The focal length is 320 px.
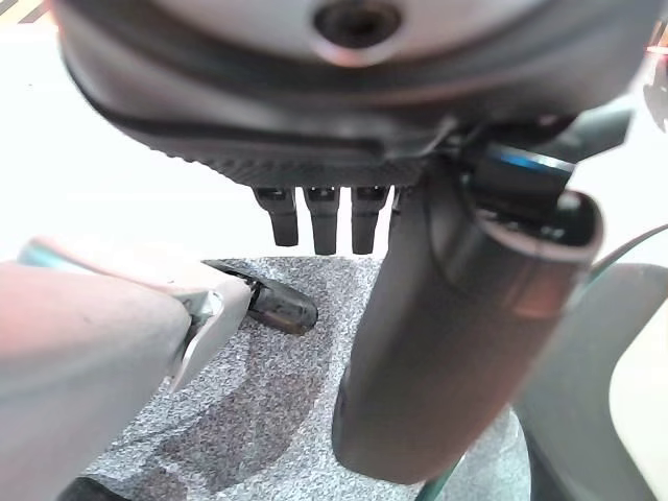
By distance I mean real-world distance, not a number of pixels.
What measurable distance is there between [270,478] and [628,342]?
48.9cm

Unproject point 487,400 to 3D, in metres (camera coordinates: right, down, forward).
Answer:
(0.028, 0.027, 0.062)

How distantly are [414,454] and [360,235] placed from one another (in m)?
0.130

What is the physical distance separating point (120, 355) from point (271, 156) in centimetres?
9.8

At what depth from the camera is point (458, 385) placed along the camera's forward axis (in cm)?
6.0

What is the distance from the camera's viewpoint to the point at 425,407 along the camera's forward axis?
6.5 cm

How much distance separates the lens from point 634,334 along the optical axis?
0.177m

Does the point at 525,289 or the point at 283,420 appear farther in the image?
the point at 283,420

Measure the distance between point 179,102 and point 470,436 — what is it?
0.282ft

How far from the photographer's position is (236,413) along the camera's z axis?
47.1cm

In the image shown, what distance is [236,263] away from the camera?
0.490 meters

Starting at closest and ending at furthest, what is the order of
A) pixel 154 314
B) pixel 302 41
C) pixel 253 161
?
pixel 302 41 < pixel 253 161 < pixel 154 314

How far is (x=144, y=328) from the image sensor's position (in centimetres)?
13.0

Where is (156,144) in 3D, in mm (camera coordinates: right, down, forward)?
(-37, -24, 62)

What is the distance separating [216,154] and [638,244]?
0.275 metres

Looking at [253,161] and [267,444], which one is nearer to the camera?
[253,161]

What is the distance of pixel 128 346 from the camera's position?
0.118 m

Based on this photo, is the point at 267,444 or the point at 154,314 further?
the point at 267,444

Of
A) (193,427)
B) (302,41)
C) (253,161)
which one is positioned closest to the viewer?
(302,41)

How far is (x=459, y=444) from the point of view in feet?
0.232

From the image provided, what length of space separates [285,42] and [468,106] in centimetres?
2.9

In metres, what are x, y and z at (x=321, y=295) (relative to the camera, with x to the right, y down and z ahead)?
(-0.041, 0.051, 0.517)

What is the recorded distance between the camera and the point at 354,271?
532mm
